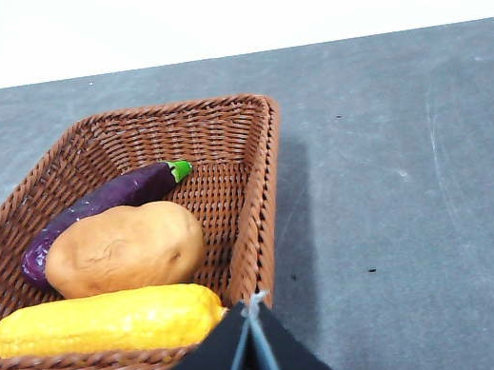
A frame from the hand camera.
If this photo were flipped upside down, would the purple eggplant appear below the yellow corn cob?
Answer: yes
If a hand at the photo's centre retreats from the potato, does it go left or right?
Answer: right
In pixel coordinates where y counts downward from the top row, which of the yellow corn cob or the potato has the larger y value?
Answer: the yellow corn cob
